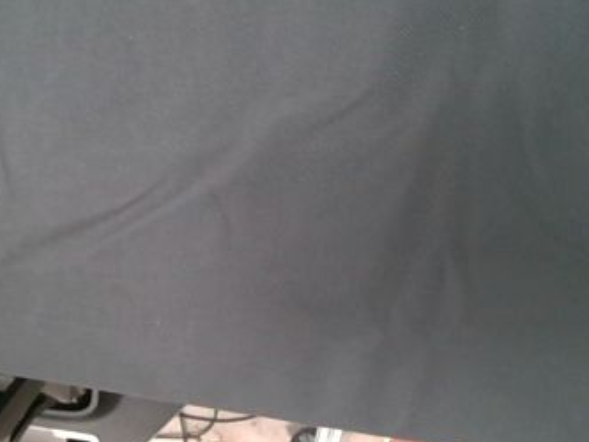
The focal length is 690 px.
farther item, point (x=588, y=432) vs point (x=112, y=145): Point (x=588, y=432).
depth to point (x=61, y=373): 269 millimeters.
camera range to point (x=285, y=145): 235 millimeters.
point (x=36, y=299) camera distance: 254 millimeters.
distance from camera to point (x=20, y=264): 248 millimeters.
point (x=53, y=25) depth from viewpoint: 216 millimeters.
